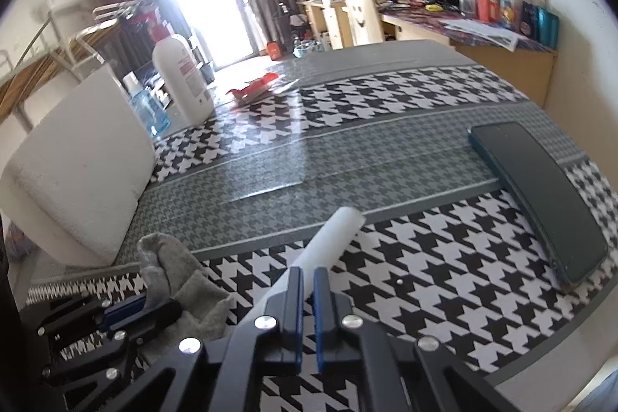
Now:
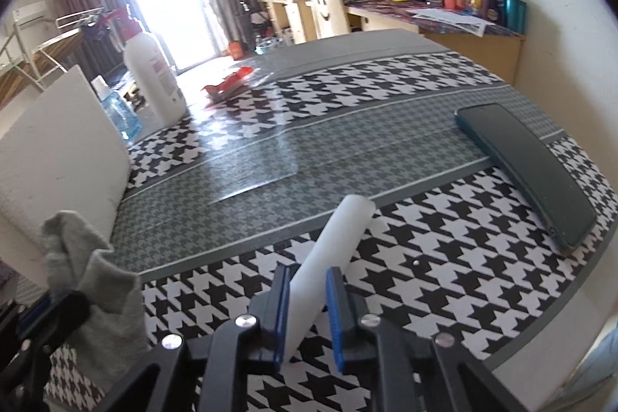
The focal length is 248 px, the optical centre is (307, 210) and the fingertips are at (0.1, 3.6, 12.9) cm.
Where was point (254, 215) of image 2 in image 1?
[257, 219]
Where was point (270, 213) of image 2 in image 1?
[271, 218]
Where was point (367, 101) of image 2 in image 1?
[382, 114]
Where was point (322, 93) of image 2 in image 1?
[341, 103]
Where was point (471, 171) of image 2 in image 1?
[476, 192]
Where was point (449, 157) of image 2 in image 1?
[455, 176]
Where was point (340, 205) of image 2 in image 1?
[333, 216]
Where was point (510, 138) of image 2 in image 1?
[523, 160]
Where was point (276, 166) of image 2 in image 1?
[284, 173]
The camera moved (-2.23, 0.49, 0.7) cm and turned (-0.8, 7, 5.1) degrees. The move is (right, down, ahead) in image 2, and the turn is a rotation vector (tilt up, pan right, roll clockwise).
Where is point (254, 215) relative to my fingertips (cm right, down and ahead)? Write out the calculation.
In image 1: (257, 219)
Lens distortion: small
With the camera's turn undone = (257, 219) rotated by (0.8, -7, -5.1) degrees = (225, 222)
Parallax in x = 225 - 254 = -29 px
Pixels from centre = 225 - 307 = -82 px
Depth = (focal length * move right - pixels from centre * move ahead) / parallax = (248 * (-2.23) - (-82) * 0.7) / (-29) = (-553.04 - (-57.4)) / (-29) = -495.64 / (-29) = 17.1 cm
Right of the camera = (x - centre x) * depth / focal length = (254 - 307) * 17.1 / 248 = -3.7 cm
Down from the camera = (y - centre y) * depth / focal length = (215 - 210) * 17.1 / 248 = 0.3 cm
Offset = (right, down, depth) - fingertips = (-3.7, 0.3, 17.1) - (0.1, 3.6, 12.9) = (-3.8, -3.3, 4.2) cm
Between the fingers? no
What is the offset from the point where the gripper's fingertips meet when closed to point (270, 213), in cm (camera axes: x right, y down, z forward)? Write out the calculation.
In image 1: (271, 218)
Lens distortion: small
With the camera's turn undone = (271, 218) rotated by (0.8, -7, -5.1) degrees = (240, 219)
Parallax in x = 240 - 270 = -30 px
Pixels from centre = 240 - 307 = -67 px
Depth = (focal length * move right - pixels from centre * move ahead) / parallax = (248 * (-2.23) - (-67) * 0.7) / (-30) = (-553.04 - (-46.9)) / (-30) = -506.14 / (-30) = 16.9 cm
Right of the camera = (x - centre x) * depth / focal length = (270 - 307) * 16.9 / 248 = -2.5 cm
Down from the camera = (y - centre y) * depth / focal length = (213 - 210) * 16.9 / 248 = 0.2 cm
Offset = (right, down, depth) - fingertips = (-2.5, 0.2, 16.9) - (0.1, 3.6, 12.9) = (-2.6, -3.4, 4.0) cm
Between the fingers? no
